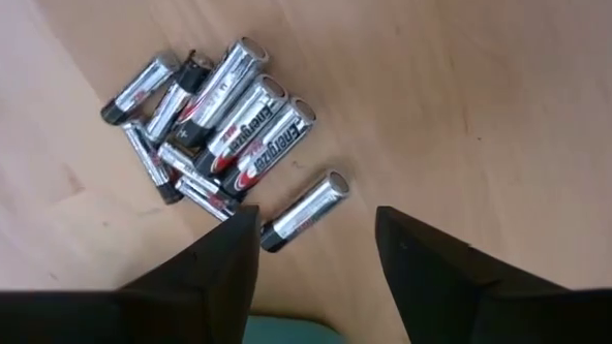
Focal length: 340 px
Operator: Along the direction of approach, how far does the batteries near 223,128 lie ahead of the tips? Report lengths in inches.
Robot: 1.1in
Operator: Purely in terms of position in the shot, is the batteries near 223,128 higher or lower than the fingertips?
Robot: higher
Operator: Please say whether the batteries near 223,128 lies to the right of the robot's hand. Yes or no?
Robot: no
